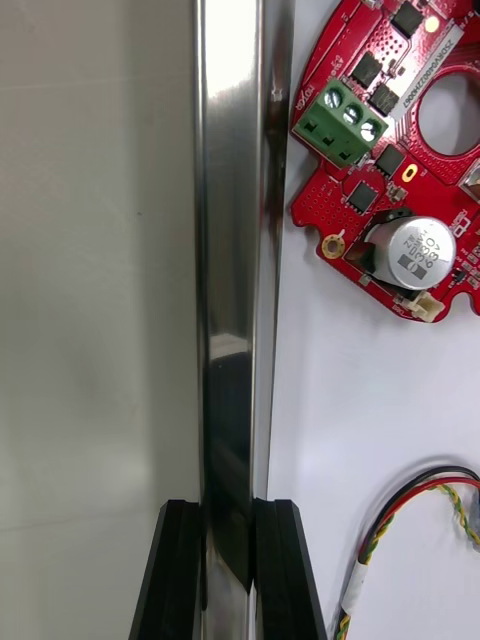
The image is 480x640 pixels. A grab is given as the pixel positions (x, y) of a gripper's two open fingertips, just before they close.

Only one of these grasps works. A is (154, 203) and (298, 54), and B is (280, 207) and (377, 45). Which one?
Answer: B

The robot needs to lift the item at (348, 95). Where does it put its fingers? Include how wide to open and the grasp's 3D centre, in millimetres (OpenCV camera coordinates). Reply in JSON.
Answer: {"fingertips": [[293, 193], [370, 67]], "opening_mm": 31, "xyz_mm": [22, -42, 88]}

